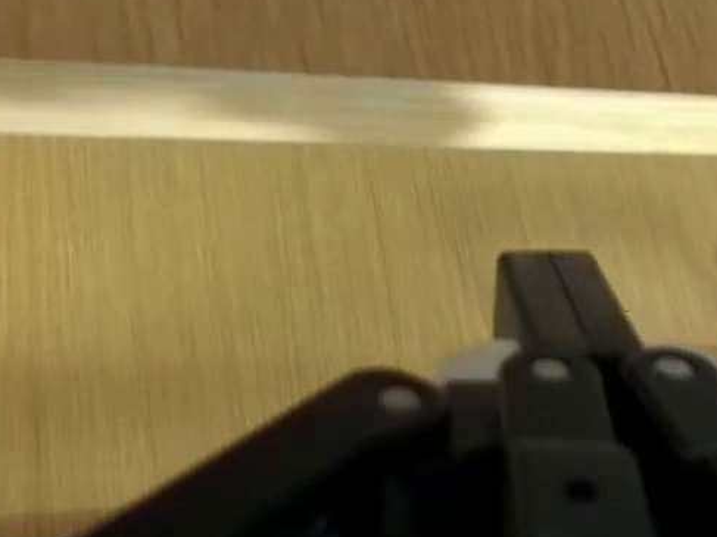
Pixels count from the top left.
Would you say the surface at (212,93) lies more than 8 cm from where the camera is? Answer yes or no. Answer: Yes
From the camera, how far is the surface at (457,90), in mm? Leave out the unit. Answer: 165
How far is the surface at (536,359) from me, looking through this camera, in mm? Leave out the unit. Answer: 130
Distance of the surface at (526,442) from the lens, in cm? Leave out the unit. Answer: 10.7
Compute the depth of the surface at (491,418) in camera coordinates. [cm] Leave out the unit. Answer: 12.4
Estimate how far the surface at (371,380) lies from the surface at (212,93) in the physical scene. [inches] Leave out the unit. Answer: 2.2
